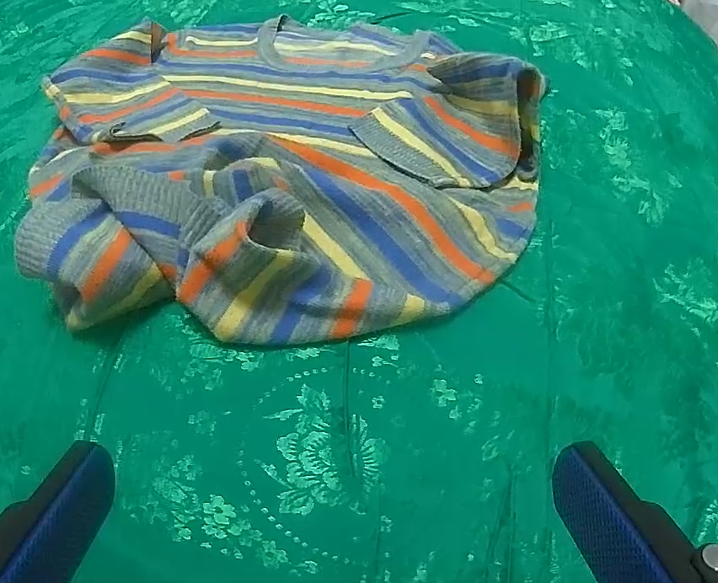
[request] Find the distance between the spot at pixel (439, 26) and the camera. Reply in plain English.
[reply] About 514 millimetres.
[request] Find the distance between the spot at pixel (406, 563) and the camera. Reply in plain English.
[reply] About 210 millimetres.
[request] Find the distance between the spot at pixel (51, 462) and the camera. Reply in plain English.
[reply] About 223 millimetres.
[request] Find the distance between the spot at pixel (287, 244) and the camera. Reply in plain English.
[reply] About 267 millimetres.
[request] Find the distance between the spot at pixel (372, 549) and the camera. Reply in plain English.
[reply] About 212 millimetres.
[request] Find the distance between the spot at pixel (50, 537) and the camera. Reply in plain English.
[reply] About 75 millimetres.
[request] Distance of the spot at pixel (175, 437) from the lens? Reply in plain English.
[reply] 234 millimetres or so.
